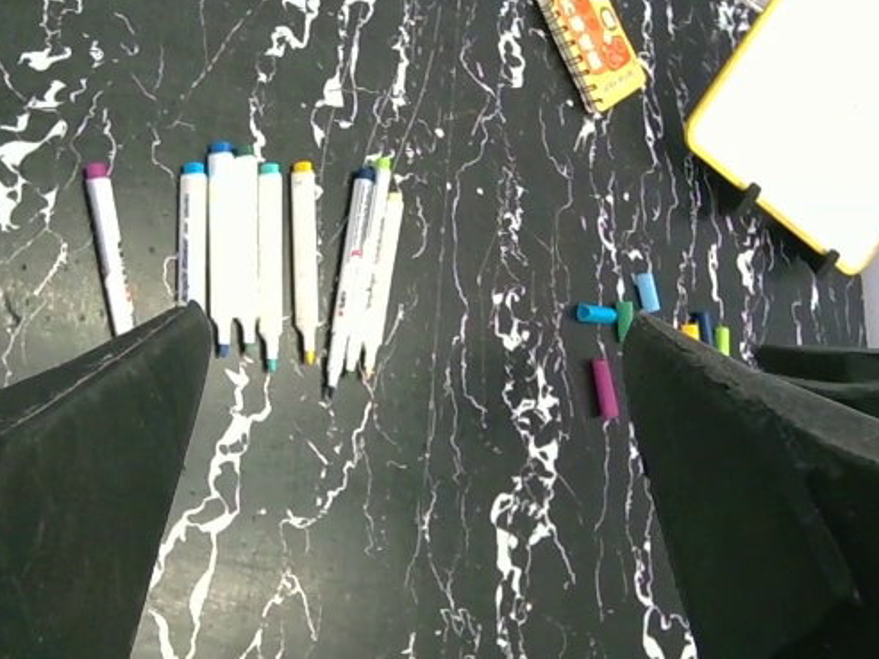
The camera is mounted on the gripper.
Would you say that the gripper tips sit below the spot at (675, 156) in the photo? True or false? true
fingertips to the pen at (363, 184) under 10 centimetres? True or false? false
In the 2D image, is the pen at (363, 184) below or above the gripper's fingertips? above
